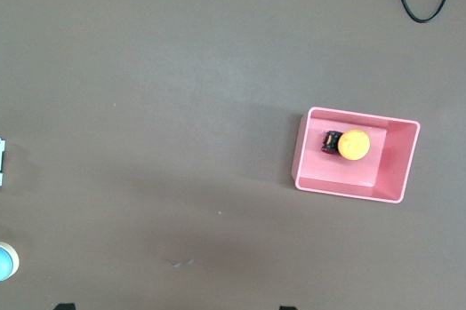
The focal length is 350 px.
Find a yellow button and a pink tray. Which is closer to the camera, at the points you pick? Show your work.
Yellow button: at (354, 144), depth ≈ 43.0 cm
Pink tray: at (375, 177), depth ≈ 51.5 cm
Comparison: 43.0 < 51.5
Closer to the camera: yellow button
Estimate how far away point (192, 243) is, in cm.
54.6
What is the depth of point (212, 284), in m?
0.557
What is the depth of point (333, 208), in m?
0.529
